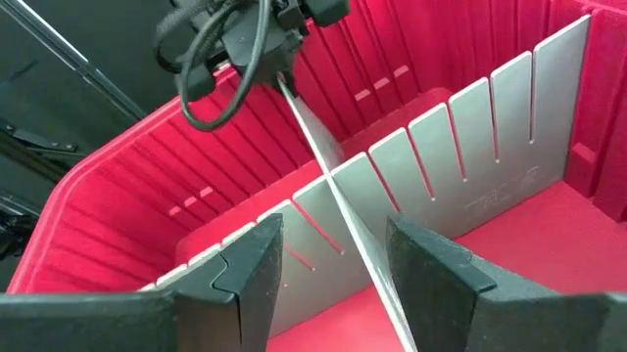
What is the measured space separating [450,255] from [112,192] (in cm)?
36.8

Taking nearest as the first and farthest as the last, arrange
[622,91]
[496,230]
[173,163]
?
1. [622,91]
2. [496,230]
3. [173,163]

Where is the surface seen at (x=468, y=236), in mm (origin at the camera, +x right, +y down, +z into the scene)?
(144, 55, 291)

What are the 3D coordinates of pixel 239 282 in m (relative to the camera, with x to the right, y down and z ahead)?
(-0.014, 0.021, 0.062)

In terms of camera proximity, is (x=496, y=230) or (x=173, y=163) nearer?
(x=496, y=230)

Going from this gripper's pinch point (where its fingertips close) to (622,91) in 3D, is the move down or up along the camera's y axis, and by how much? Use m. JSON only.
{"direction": "up", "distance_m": 0.071}

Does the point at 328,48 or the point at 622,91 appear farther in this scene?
the point at 328,48

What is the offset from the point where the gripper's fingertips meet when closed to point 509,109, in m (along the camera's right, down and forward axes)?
(0.121, -0.064, 0.100)

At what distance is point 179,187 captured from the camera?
1.234 ft

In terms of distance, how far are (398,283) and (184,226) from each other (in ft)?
1.20

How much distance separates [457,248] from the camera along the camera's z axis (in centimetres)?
7.8

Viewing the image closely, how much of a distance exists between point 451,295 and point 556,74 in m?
0.21

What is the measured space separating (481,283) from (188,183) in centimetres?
36.7

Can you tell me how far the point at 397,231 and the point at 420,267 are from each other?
16mm

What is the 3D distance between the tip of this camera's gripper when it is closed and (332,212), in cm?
10.3

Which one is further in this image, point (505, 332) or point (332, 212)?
point (332, 212)

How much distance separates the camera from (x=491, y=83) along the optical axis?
0.631 feet

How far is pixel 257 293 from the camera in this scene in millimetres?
71

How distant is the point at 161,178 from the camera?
36.7 cm

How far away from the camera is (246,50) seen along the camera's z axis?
0.25 metres

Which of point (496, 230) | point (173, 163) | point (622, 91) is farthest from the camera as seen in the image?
point (173, 163)

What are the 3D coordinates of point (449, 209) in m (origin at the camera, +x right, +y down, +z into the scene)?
(0.112, 0.027, 0.260)

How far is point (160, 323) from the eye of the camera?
35mm

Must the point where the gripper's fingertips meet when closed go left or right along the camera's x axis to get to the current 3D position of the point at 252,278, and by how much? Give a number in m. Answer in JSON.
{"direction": "left", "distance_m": 0.023}

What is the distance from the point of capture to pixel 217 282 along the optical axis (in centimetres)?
6.2

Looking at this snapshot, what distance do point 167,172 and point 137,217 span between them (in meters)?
0.06

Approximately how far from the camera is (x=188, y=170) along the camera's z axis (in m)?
0.38
